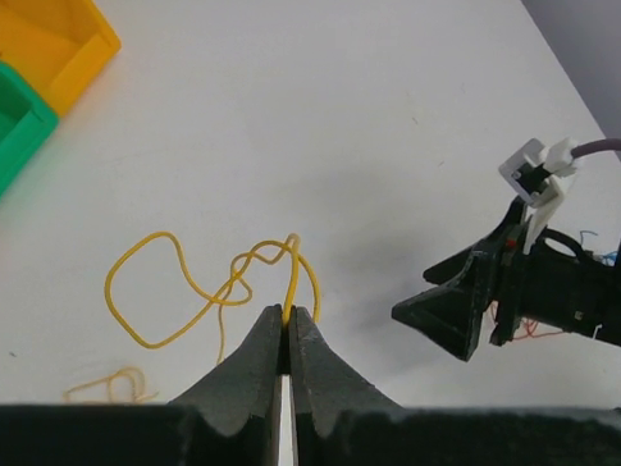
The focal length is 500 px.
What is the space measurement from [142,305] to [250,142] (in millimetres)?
224

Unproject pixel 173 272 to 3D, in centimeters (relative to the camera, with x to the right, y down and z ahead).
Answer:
(-13.9, 4.0, 50.3)

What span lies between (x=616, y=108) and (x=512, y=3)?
227 millimetres

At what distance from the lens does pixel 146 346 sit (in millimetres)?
467

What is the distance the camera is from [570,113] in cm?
74.6

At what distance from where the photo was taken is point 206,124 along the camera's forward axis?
58.0cm

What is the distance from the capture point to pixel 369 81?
67.0 centimetres

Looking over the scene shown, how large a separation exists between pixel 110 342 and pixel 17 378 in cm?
8.4

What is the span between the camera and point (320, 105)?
633 millimetres

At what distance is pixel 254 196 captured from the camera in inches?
22.05

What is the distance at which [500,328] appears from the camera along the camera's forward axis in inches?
15.45

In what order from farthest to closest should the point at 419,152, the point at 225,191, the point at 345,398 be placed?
the point at 419,152
the point at 225,191
the point at 345,398

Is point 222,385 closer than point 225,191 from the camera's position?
Yes

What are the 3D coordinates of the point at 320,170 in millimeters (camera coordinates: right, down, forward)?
(11, -72, 596)

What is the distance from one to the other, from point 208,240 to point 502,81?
48.9cm

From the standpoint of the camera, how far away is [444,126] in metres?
0.674

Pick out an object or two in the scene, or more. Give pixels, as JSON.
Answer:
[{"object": "yellow cable", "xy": [293, 279]}]
